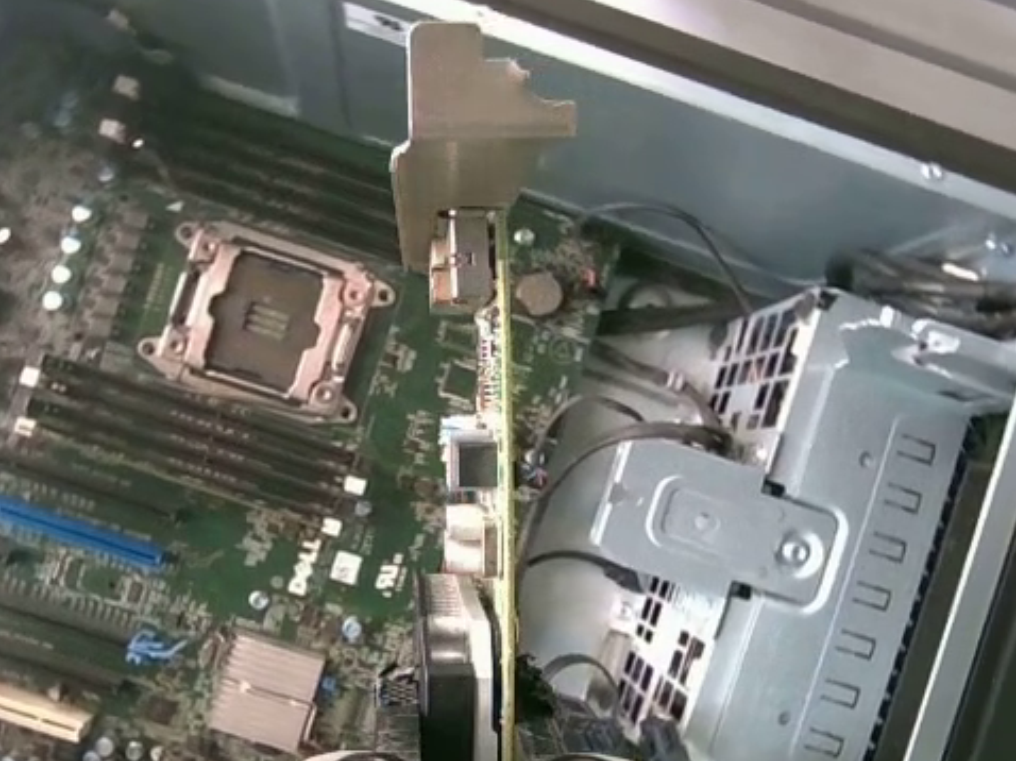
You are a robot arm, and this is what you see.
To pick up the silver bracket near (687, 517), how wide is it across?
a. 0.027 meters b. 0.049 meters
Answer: b.
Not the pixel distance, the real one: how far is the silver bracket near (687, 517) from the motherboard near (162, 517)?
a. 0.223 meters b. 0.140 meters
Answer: a.
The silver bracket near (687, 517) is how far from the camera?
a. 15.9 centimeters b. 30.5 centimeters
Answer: b.
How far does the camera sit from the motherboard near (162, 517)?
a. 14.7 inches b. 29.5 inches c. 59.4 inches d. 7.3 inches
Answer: a.
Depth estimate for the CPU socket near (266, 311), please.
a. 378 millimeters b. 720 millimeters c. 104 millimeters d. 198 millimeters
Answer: a.
